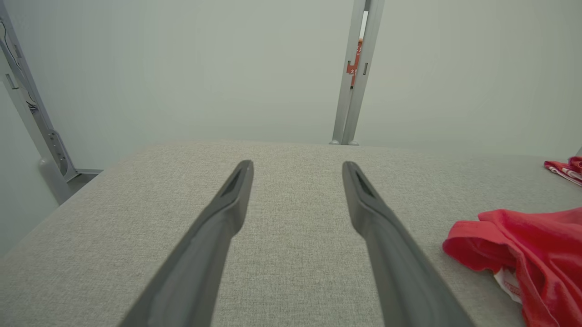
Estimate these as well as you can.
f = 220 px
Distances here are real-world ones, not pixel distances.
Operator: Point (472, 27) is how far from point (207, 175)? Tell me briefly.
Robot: About 0.801 metres.
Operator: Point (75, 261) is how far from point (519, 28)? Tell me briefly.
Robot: About 1.079 metres.
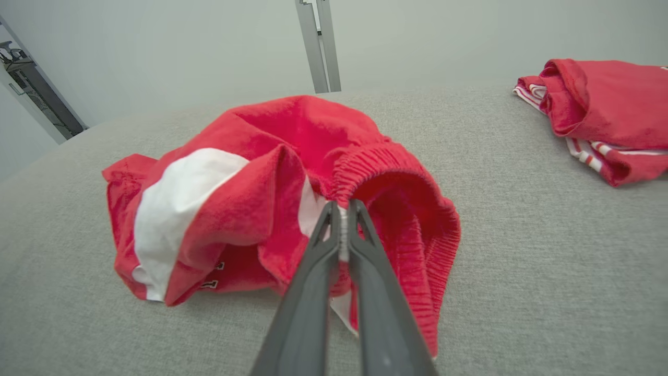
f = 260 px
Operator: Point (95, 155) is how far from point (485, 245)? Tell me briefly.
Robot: About 0.501 metres.
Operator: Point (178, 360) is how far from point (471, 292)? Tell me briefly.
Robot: About 0.180 metres.
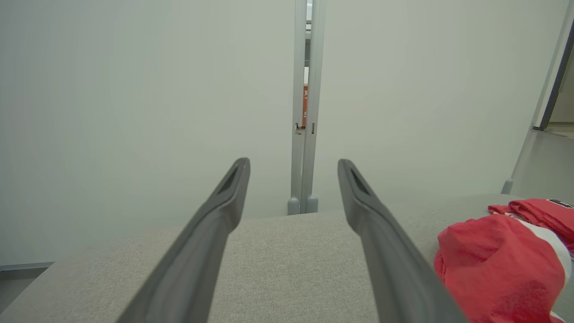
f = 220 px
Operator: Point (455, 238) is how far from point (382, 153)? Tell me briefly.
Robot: About 0.519 metres.
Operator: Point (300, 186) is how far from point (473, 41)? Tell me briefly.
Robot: About 0.750 metres.
